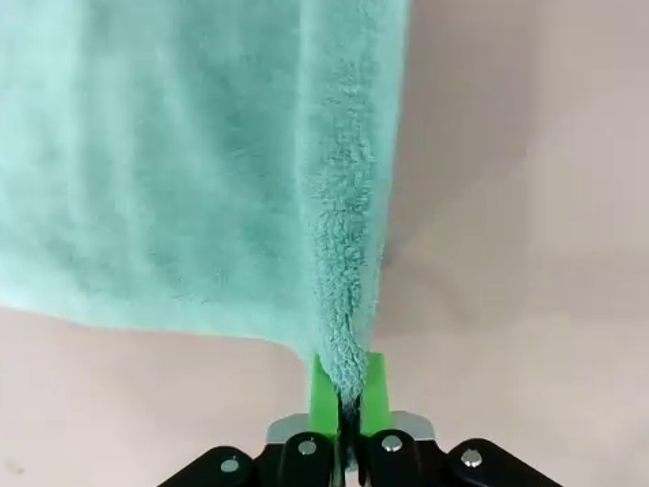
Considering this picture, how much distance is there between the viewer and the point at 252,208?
208mm

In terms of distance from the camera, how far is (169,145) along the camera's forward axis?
0.204m

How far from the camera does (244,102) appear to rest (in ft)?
0.635

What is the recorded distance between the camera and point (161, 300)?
9.28 inches

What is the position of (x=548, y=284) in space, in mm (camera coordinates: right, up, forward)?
(100, -18, 206)

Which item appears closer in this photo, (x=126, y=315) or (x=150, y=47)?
(x=150, y=47)

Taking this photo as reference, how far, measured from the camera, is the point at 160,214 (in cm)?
21.7

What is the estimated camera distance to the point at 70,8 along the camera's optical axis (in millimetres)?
191

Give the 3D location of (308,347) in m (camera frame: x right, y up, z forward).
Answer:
(-0.008, -0.048, 0.228)

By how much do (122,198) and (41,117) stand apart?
0.062 meters

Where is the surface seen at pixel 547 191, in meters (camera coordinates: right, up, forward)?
(0.093, 0.022, 0.193)

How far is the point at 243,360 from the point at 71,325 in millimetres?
106

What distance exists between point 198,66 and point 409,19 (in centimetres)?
8.7

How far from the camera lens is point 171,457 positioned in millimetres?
277

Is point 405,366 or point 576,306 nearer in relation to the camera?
point 576,306

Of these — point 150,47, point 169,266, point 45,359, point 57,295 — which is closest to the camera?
point 150,47

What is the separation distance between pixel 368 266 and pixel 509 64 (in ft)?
0.348

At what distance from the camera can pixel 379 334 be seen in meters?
0.226

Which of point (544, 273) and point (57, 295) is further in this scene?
point (57, 295)

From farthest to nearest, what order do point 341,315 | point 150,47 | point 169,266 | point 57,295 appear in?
1. point 57,295
2. point 169,266
3. point 150,47
4. point 341,315

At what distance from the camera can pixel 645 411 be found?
0.218 meters

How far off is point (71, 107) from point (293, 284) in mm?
135

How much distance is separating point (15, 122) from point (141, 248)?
9.9 cm
